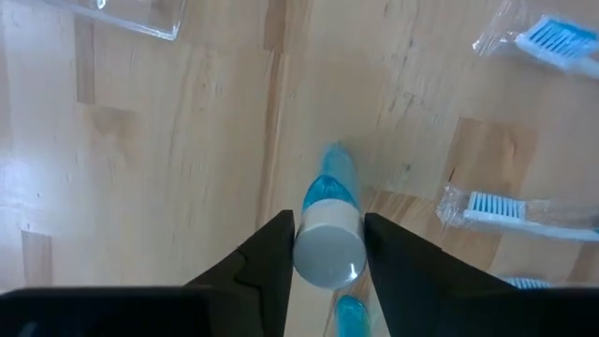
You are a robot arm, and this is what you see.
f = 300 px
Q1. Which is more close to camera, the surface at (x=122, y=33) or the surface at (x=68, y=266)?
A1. surface at (x=122, y=33)

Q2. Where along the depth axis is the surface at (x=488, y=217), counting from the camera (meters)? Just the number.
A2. 0.162

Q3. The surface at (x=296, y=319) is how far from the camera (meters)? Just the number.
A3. 0.203

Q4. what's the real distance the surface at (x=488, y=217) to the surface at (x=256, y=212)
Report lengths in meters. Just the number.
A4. 0.130

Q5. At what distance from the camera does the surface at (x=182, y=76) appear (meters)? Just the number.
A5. 0.171

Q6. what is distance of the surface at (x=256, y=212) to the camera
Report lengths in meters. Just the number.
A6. 0.187

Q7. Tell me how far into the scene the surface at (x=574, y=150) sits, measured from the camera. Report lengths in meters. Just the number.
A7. 0.158

